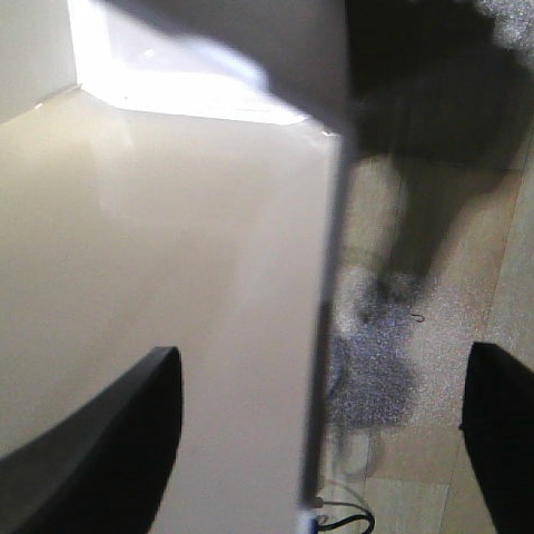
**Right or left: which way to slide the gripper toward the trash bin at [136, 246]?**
Left

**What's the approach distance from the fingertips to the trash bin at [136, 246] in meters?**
0.216 m

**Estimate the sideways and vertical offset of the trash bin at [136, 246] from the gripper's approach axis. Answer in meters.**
Left: 0.113 m, down: 0.049 m

